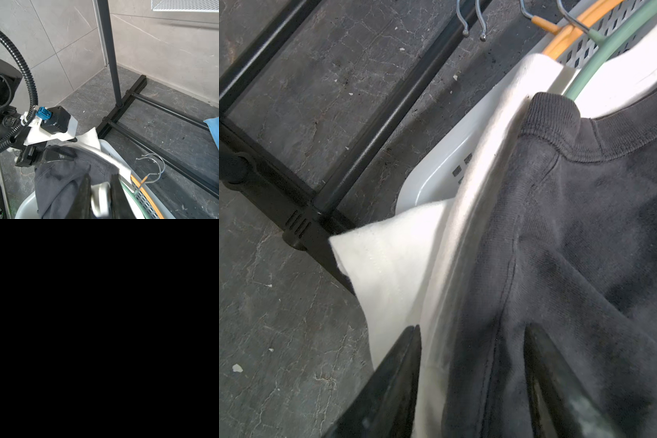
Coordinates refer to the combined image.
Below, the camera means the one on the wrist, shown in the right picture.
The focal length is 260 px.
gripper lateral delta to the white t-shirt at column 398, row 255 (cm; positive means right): -3.7
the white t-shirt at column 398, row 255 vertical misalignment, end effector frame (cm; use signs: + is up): 0.5
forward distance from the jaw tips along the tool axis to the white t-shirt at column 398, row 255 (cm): 4.0
